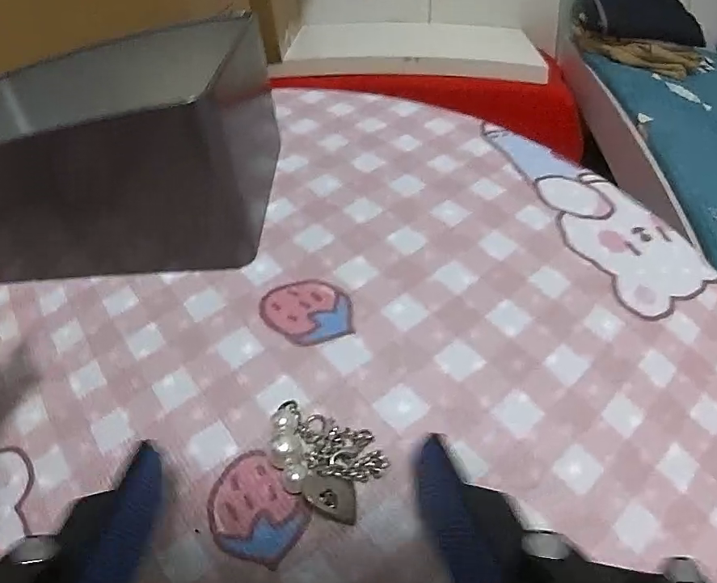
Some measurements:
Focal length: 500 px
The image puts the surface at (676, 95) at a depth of 92.5 centimeters.
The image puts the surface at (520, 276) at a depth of 17.2 centimeters.
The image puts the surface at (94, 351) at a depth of 15.7 centimeters.
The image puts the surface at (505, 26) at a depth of 128.4 centimeters.
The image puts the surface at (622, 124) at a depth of 90.4 centimeters.
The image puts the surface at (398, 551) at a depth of 11.2 centimeters.
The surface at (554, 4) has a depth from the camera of 120.3 centimeters.
